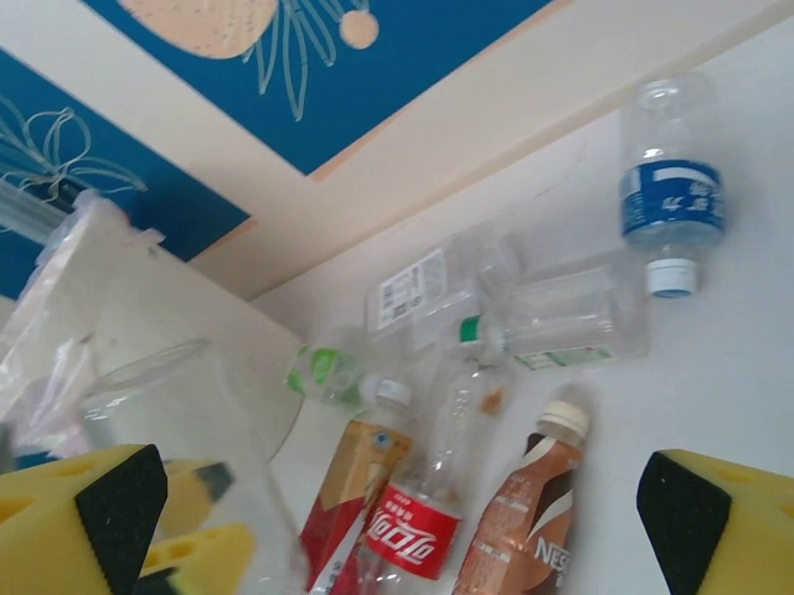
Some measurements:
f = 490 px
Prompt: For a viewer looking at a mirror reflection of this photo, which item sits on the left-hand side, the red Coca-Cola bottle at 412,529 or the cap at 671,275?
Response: the cap

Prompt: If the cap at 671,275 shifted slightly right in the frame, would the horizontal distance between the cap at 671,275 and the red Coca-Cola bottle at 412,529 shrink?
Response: no

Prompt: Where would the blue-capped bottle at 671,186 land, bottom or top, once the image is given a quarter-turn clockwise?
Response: bottom

